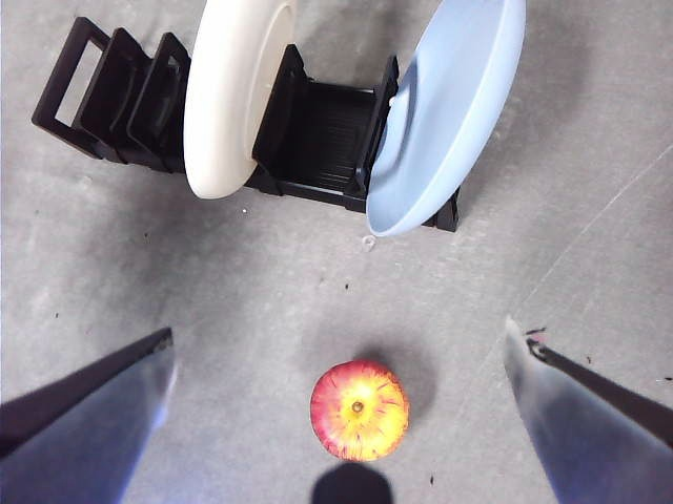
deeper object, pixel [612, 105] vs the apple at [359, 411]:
Pixel [612, 105].
